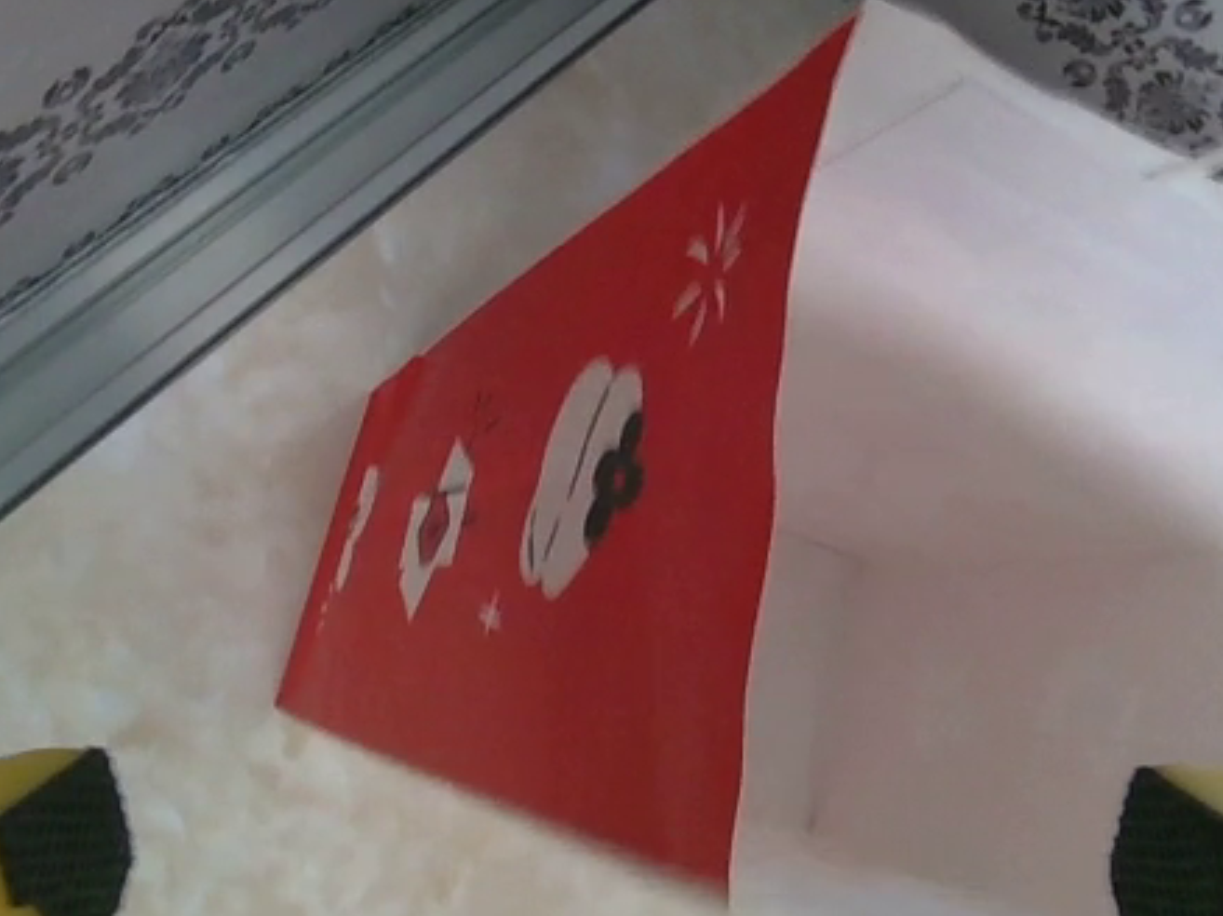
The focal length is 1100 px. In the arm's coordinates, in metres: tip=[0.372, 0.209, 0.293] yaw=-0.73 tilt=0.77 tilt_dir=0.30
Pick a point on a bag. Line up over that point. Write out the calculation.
Bag: pixel (1143, 487)
Spot straight below the gripper: (218, 664)
Gap right in the picture ≈ 0.203 m
Gap up in the picture ≈ 0.050 m
Picture right, in the arm's axes = (cos(yaw), sin(yaw)) = (cos(-0.73), sin(-0.73)) = (0.745, -0.667)
Picture up, in the arm's axes = (-sin(yaw), cos(yaw)) = (0.667, 0.745)
Move = gap right × picture right + gap up × picture up = 0.203 × (0.745, -0.667) + 0.050 × (0.667, 0.745) = (0.185, -0.098) m
Goal = tip + move = (0.372, 0.209) + (0.185, -0.098) = (0.557, 0.111) m
Distance to move = √(0.185² + (-0.098)²) = 0.209 m
Lined up before the move (within 0.02 m)? 0.209 ≥ 0.02, so no
